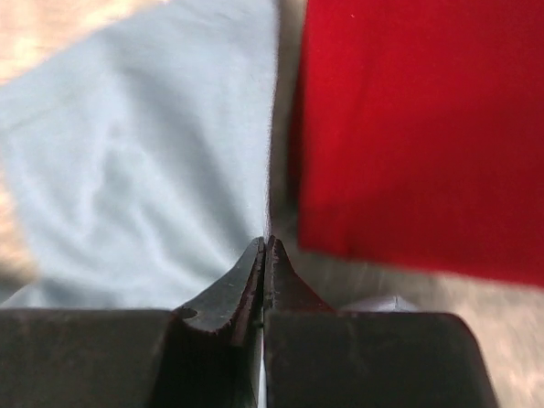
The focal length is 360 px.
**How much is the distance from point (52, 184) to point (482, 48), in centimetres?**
22.4cm.

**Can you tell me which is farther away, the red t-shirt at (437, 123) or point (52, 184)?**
Point (52, 184).

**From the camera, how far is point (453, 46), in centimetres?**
13.1cm.

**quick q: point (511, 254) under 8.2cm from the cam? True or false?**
False.

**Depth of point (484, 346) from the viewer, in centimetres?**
18.6cm.

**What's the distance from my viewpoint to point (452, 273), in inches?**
6.3in.

